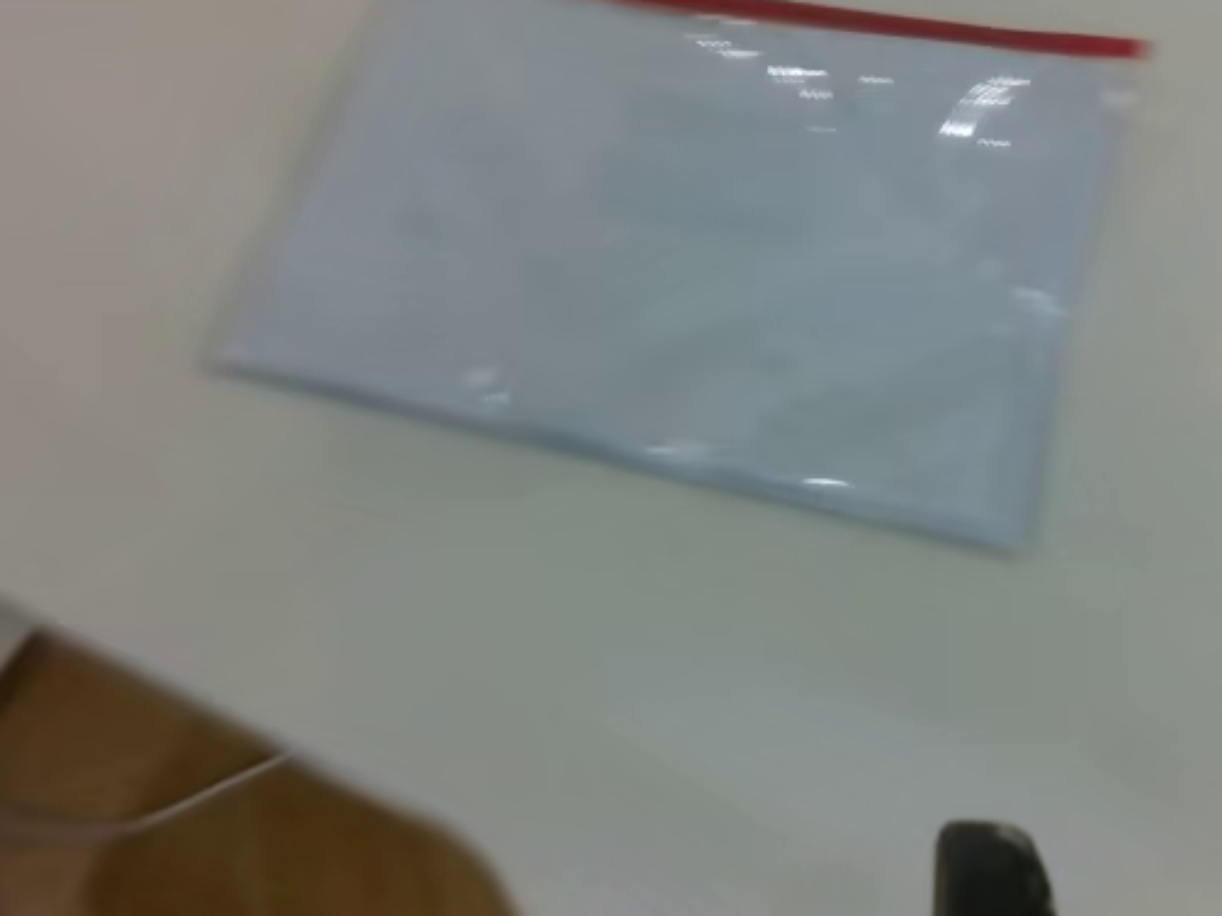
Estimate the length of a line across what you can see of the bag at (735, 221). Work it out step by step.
Actual span ≈ 31.4 cm
Edges: (320, 128), (1074, 298)
Span in pixels = √((1074 − 320)² + (298 − 128)²) = 773 px
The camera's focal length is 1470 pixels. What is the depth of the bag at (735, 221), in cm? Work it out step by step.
Depth = focal length × actual span ÷ span in pixels = 1470 × 31.4 ÷ 773 = 59.7 cm
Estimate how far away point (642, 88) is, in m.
0.63
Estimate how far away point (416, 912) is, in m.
1.24
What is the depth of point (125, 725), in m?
1.30
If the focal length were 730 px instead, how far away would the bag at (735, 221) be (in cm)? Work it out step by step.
Depth = focal length × actual span ÷ span in pixels = 730 × 31.4 ÷ 773 = 29.7 cm
